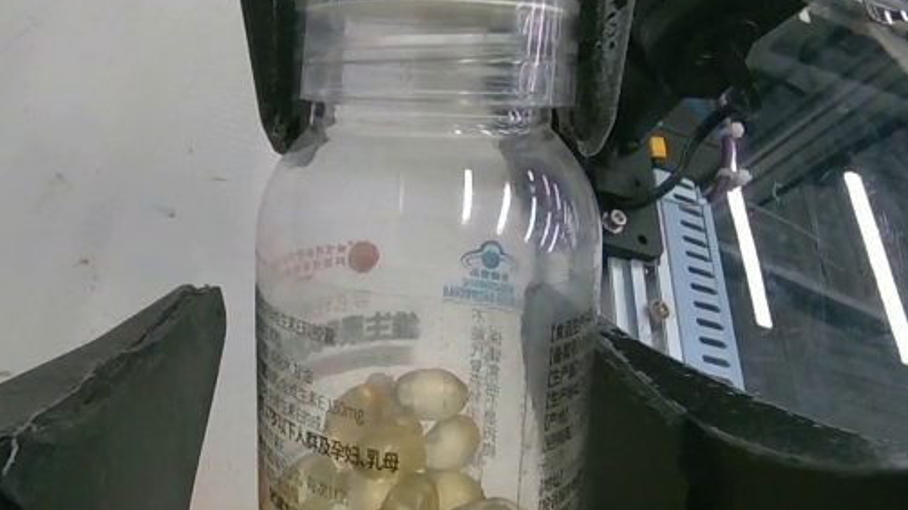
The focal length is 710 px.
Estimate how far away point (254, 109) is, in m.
0.363
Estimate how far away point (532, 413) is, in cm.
10.0
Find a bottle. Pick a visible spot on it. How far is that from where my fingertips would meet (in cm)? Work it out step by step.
Where the fingertips would meet: pixel (372, 303), depth ≈ 14.9 cm
Bottle: pixel (429, 219), depth ≈ 9.5 cm
Forward = object depth - fingertip depth = 9.5 - 14.9 = -5.4 cm
Right of the fingertips ≈ 0.8 cm
Down from the fingertips ≈ -1.8 cm
Total distance = √(forward² + right² + down²) = √((-5.4)² + 0.8² + (-1.8)²) = 5.7 cm
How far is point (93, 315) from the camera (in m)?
0.286
